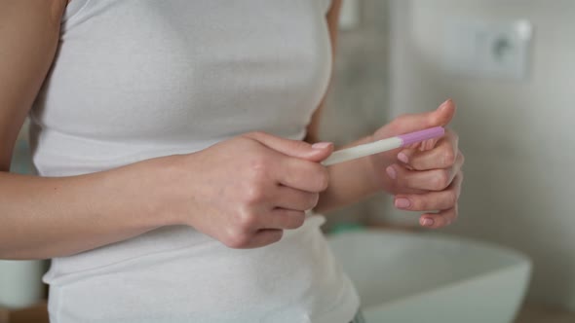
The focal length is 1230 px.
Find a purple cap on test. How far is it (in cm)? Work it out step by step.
Position in the image: (421, 135)
Edge pixels: (402, 140), (444, 129)
Size in the image = sqrt((444 - 402)^2 + (140 - 129)^2) = 43 px
Physical size: about 3.0 cm
Distance = focal length * physical size / size in the image = 1230 * 3.0 / 43 = 85.8 cm
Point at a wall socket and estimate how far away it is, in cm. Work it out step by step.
Position in the image: (487, 48)
Edge pixels: (443, 46), (529, 50)
Size in the image = sqrt((529 - 443)^2 + (50 - 46)^2) = 86 px
Physical size: about 11.7 cm
Distance = focal length * physical size / size in the image = 1230 * 11.7 / 86 = 167.3 cm
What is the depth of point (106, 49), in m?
0.825
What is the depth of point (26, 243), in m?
0.813
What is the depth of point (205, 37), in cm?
85.1
